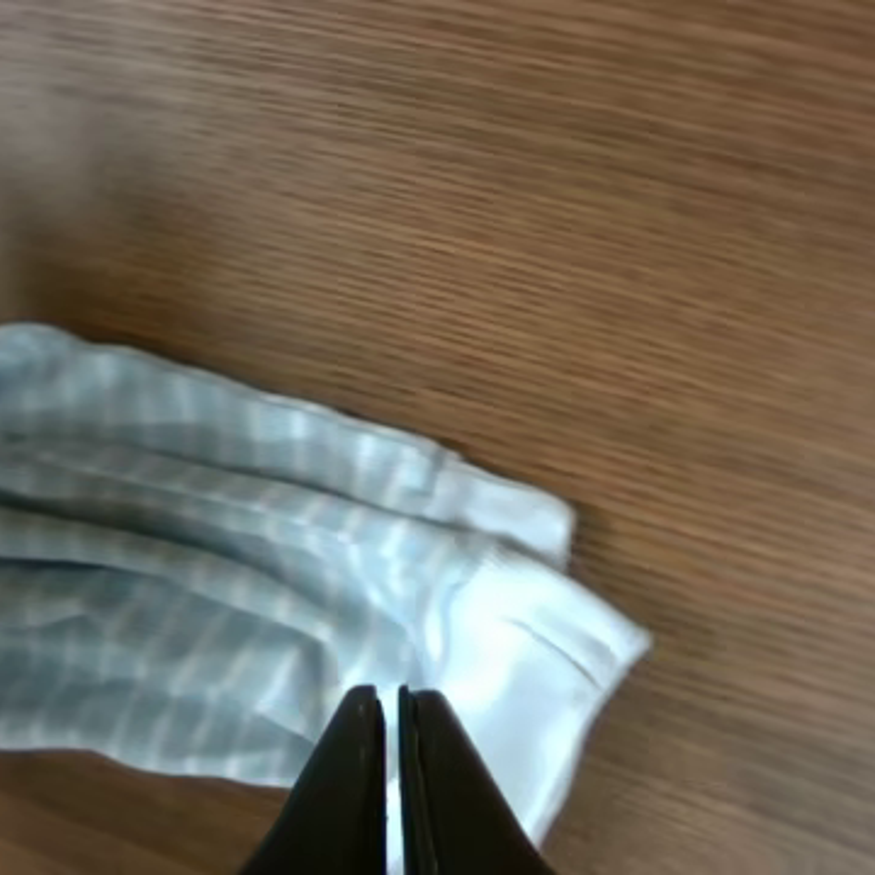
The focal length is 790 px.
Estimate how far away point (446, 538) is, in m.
0.172
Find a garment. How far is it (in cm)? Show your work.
Pixel: (18, 543)
Opposite edges: (101, 753), (164, 361)
Span in the image = sqrt((164 - 101)^2 + (753 - 361)^2) = 397 px
True span: about 9.5 cm
Distance = focal length * true span / span in the image = 790 * 9.5 / 397 = 18.9 cm
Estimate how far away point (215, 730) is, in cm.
18.4
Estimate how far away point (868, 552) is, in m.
0.165
